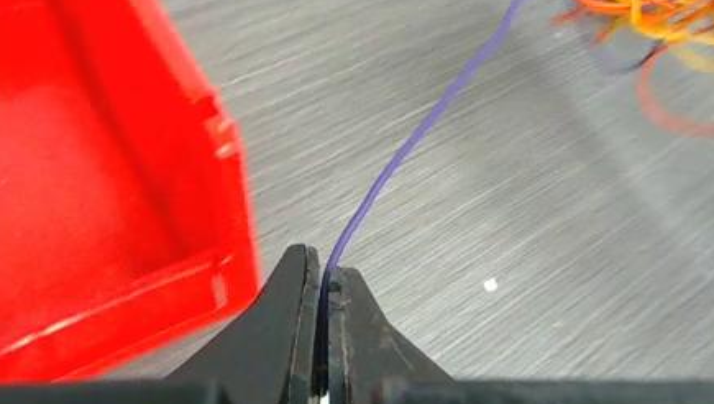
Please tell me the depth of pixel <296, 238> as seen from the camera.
approx. 0.308 meters

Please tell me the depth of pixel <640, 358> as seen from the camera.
approx. 0.343 meters

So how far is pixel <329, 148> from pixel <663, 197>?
approx. 0.193 meters

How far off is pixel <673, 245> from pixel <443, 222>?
approx. 0.135 meters

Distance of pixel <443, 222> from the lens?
approx. 0.337 meters

